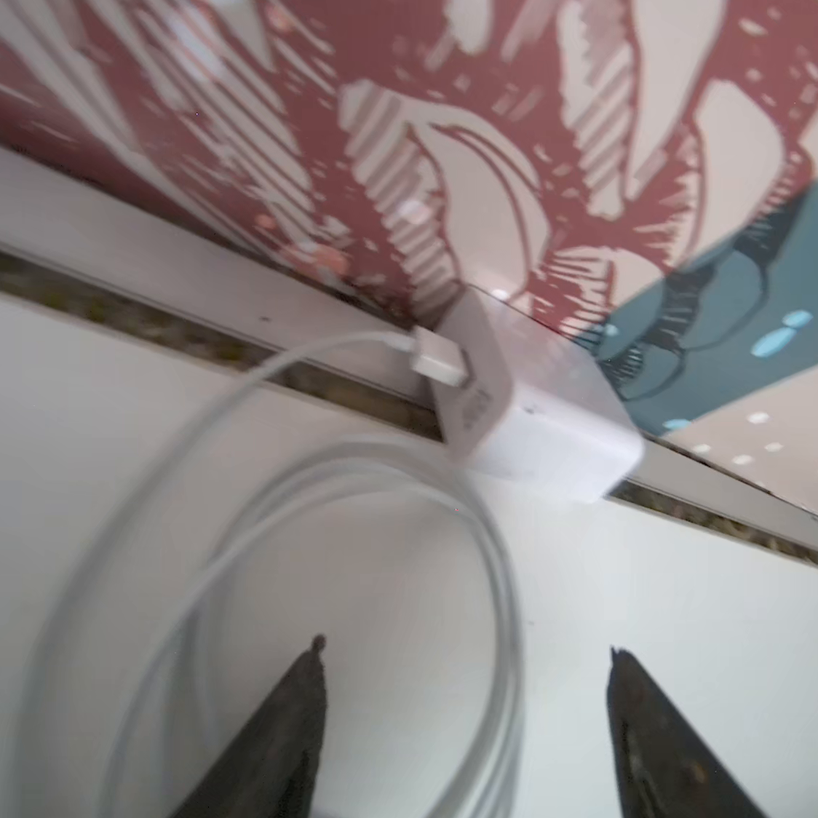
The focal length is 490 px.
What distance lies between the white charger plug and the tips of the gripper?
That's about 5.4 centimeters.
